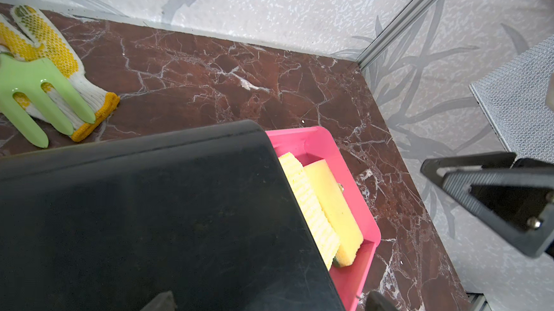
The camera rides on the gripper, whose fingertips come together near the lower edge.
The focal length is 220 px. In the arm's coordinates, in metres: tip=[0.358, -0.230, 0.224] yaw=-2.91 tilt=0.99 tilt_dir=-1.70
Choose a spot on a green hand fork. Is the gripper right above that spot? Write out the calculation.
Green hand fork: at (29, 91)
Where the gripper would land: (244, 300)
Error right in the picture ≈ -0.205 m
Error up in the picture ≈ 0.197 m
Picture right, in the arm's axes = (cos(yaw), sin(yaw)) = (cos(-2.91), sin(-2.91)) = (-0.973, -0.230)
Picture up, in the arm's axes = (-sin(yaw), cos(yaw)) = (0.230, -0.973)
Move = error right × picture right + error up × picture up = -0.205 × (-0.973, -0.230) + 0.197 × (0.230, -0.973) = (0.245, -0.145) m
New position = tip + move = (0.358, -0.230) + (0.245, -0.145) = (0.603, -0.375) m
Length of the move = √(0.245² + (-0.145)²) = 0.285 m
Lined up (within 0.02 m)? 0.285 ≥ 0.02, so no
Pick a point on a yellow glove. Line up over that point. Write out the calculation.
Yellow glove: at (47, 54)
Where the gripper would land: (244, 300)
Error right in the picture ≈ -0.208 m
Error up in the picture ≈ 0.252 m
Picture right, in the arm's axes = (cos(yaw), sin(yaw)) = (cos(-2.91), sin(-2.91)) = (-0.973, -0.230)
Picture up, in the arm's axes = (-sin(yaw), cos(yaw)) = (0.230, -0.973)
Move = error right × picture right + error up × picture up = -0.208 × (-0.973, -0.230) + 0.252 × (0.230, -0.973) = (0.260, -0.197) m
New position = tip + move = (0.358, -0.230) + (0.260, -0.197) = (0.618, -0.427) m
Length of the move = √(0.260² + (-0.197)²) = 0.326 m
Lined up to begin with (within 0.02 m)? 0.326 ≥ 0.02, so no
